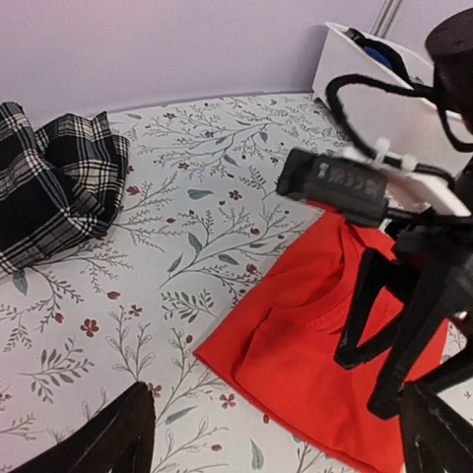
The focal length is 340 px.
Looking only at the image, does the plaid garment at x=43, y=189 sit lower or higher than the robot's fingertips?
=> The plaid garment at x=43, y=189 is higher in the image.
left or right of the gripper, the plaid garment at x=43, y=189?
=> Horizontally, the plaid garment at x=43, y=189 is offset from the gripper to the left.
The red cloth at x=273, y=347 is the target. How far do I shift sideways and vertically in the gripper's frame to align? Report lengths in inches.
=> The in-plane displacement from the gripper axis to the red cloth at x=273, y=347 amounts to 0.1 in left and 4.8 in down.
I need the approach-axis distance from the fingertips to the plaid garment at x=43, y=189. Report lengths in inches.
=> Ignoring sideways offset, the plaid garment at x=43, y=189 is ahead of the fingertips along the approach axis by 7.2 in.
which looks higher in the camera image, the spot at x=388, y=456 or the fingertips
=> In the camera image, the fingertips appear higher than the spot at x=388, y=456.
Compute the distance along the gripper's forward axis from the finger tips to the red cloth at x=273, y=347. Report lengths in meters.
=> The red cloth at x=273, y=347 lies ahead of the gripper tips, along the gripper axis, by 0.145 m.
